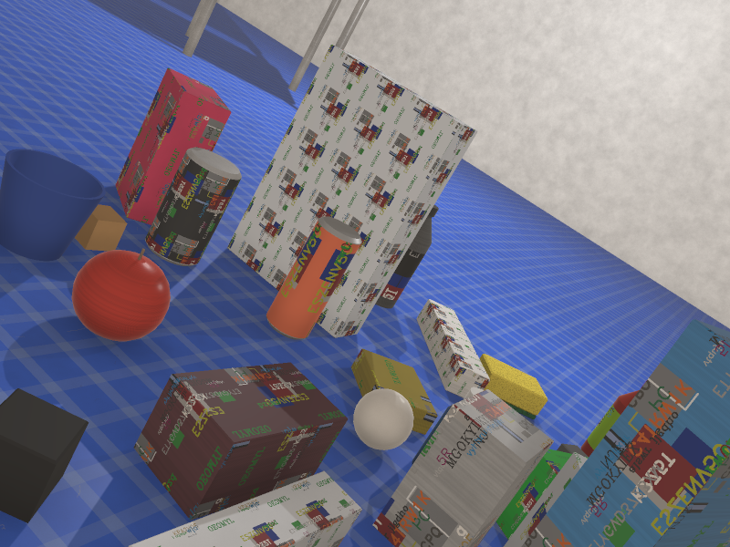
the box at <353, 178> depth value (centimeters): 86.0
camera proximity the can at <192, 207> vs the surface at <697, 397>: surface at <697, 397>
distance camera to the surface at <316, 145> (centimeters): 88.4
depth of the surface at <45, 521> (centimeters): 43.0
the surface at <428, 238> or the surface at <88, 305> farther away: surface at <428, 238>
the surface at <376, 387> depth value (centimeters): 75.8
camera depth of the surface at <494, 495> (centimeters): 53.8
